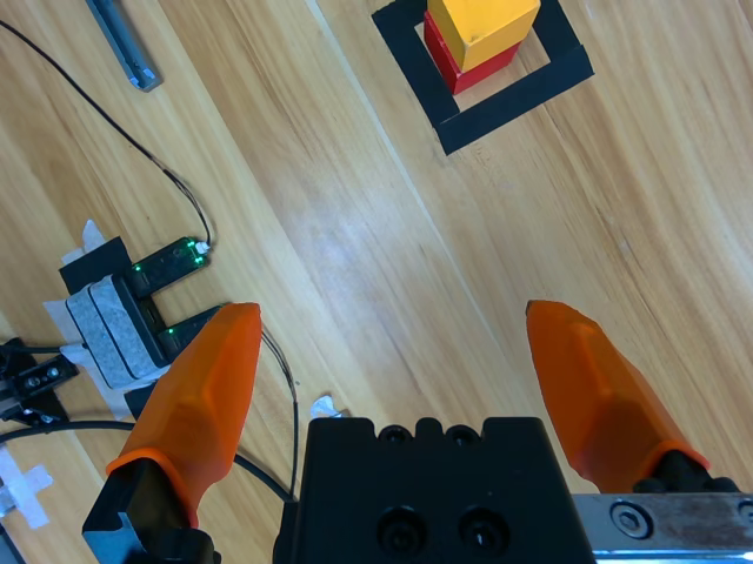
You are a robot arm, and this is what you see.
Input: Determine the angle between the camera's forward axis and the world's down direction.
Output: About 8°.
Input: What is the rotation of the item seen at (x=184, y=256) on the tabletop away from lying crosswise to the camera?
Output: About 25°.
